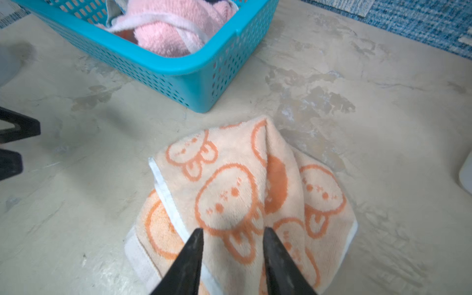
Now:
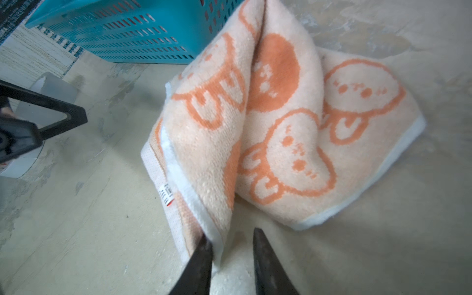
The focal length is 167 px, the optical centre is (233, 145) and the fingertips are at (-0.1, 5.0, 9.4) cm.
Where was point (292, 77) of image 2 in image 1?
[282, 186]
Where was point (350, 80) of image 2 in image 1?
[313, 181]
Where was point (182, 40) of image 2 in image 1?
[186, 97]
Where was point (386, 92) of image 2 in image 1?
[336, 197]
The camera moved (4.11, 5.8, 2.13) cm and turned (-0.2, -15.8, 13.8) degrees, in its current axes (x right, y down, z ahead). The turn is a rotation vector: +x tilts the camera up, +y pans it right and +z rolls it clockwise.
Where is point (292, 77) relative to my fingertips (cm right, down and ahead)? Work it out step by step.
In image 1: (282, 186)
Lens distortion: small
With the camera's turn undone = (282, 186) rotated by (0.2, 15.8, -13.8) degrees = (348, 170)
Disparity in y = 170 - 77 = 93 px
Pixels from centre = 170 - 145 = 25 px
Depth = (focal length × move down - pixels from centre × move ahead) / disparity = (167 × 5.8 - 25 × 2.13) / 93 = (968.6 - 53.25) / 93 = 915.35 / 93 = 9.8 cm
Right of the camera ≈ 3.5 cm
Down from the camera ≈ -3.7 cm
From the fingertips = (right, down, depth) - fingertips = (3.5, -3.7, 9.8) - (-0.1, 5.0, 9.4) = (3.6, -8.7, 0.4) cm
Is that point where the fingertips would close? no
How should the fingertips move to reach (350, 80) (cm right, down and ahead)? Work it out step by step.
In image 1: (313, 181)
Lens distortion: small, but non-square pixels can throw off triangulation
Depth ≈ 11.8 cm
Right of the camera ≈ 8.3 cm
Down from the camera ≈ -4.3 cm
From the fingertips = (right, down, depth) - fingertips = (8.3, -4.3, 11.8) - (-0.1, 5.0, 9.4) = (8.4, -9.3, 2.4) cm
Is that point where the fingertips would close? no
